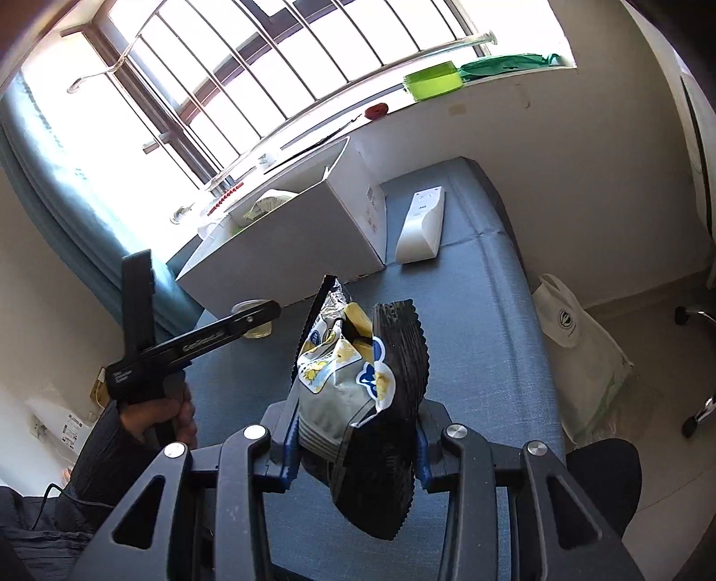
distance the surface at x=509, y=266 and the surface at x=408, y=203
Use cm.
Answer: 21.0
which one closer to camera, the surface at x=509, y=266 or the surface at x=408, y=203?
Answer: surface at x=509, y=266
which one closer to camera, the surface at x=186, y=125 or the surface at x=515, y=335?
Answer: surface at x=515, y=335
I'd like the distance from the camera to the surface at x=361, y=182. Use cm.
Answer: 33.6
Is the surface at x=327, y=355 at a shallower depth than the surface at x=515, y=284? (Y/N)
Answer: Y
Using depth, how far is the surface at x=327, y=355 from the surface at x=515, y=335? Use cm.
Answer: 15.2
